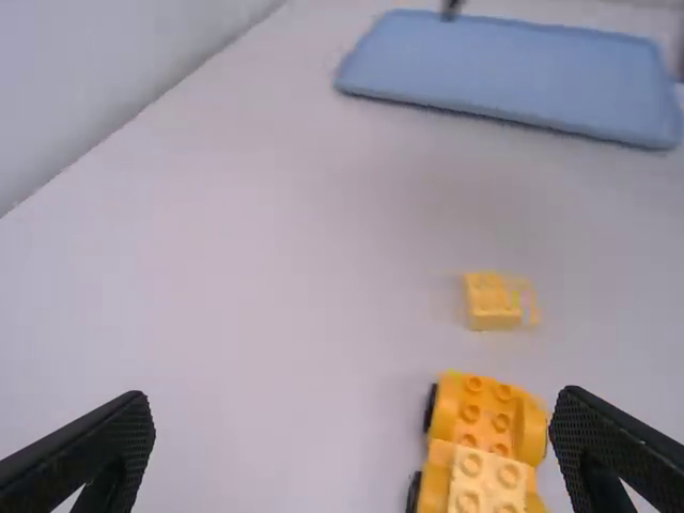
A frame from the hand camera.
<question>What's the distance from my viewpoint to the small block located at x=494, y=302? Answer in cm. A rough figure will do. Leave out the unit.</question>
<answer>27</answer>
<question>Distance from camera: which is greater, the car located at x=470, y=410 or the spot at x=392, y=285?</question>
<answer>spot at x=392, y=285</answer>
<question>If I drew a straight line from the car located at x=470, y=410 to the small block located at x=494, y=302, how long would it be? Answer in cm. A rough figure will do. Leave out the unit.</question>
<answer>8</answer>
